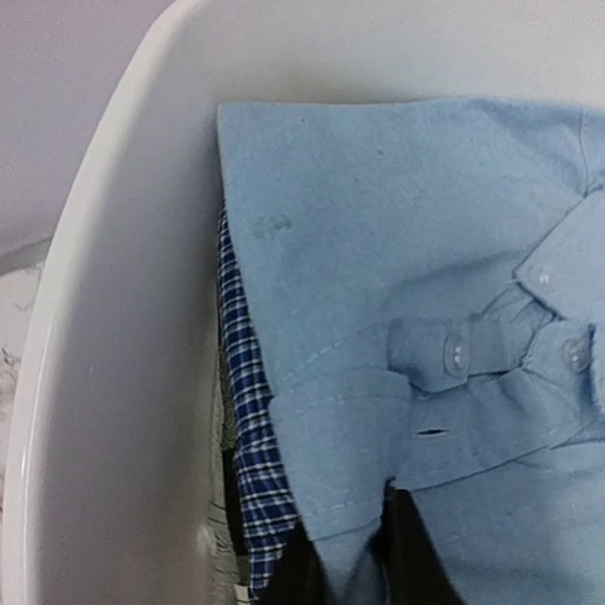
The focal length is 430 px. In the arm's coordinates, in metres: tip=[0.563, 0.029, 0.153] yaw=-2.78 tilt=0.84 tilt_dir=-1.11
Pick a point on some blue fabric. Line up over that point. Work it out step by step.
Blue fabric: at (456, 277)
Spot straight below the gripper: (343, 519)
Error right in the image ≈ 0.038 m
Error up in the image ≈ 0.077 m
Image right, in the arm's axes = (cos(yaw), sin(yaw)) = (cos(-2.78), sin(-2.78)) = (-0.935, -0.354)
Image up, in the arm's axes = (-sin(yaw), cos(yaw)) = (0.354, -0.935)
Move = error right × image right + error up × image up = 0.038 × (-0.935, -0.354) + 0.077 × (0.354, -0.935) = (-0.008, -0.085) m
New position = tip + move = (0.563, 0.029) + (-0.008, -0.085) = (0.555, -0.056) m
Length of the move = √((-0.008)² + (-0.085)²) = 0.085 m
Already lined up (within 0.02 m)? 0.085 ≥ 0.02, so no
